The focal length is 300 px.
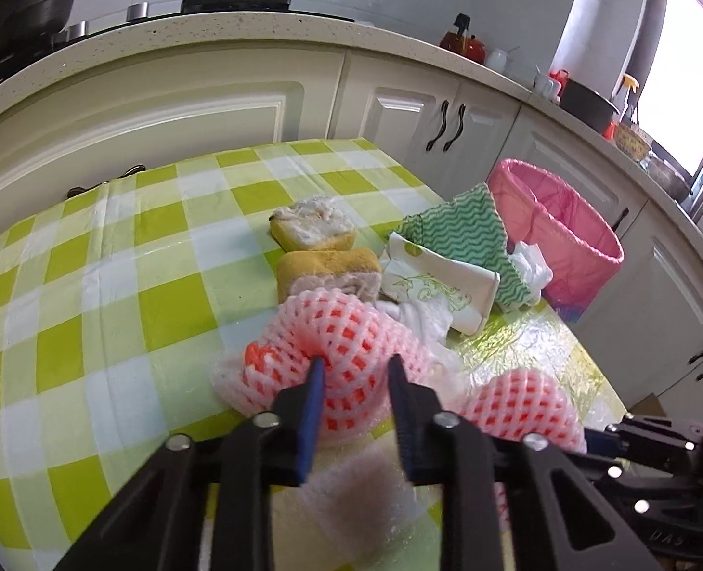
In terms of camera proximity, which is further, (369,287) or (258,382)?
(369,287)

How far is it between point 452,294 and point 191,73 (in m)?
0.397

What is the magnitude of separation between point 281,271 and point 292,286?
14 mm

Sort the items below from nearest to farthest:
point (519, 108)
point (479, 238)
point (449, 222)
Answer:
point (479, 238) < point (449, 222) < point (519, 108)

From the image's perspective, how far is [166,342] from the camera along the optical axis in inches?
6.88

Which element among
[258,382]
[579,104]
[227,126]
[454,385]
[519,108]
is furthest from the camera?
[519,108]

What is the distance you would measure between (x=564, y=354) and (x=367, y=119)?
0.481 metres

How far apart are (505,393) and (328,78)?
1.530ft

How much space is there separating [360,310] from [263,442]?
0.077 m

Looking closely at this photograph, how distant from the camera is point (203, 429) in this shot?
5.73 inches

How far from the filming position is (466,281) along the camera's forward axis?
20.4cm

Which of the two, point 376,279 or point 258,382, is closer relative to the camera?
point 258,382

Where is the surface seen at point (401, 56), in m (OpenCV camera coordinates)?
(0.078, -0.372, 0.371)

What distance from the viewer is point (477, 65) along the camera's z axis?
445mm

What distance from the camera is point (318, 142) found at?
43.1 cm

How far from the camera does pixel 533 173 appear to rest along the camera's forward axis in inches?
16.55

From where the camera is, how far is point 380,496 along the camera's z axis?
0.141 m

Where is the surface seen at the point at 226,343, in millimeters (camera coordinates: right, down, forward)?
(-85, 39, 187)

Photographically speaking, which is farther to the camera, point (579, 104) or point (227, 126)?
point (579, 104)

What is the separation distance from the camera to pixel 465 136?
65.4 centimetres

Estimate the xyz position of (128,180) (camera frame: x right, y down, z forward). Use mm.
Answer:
(-288, -137, 286)

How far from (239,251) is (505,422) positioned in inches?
9.22

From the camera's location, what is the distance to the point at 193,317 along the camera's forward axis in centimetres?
19.3
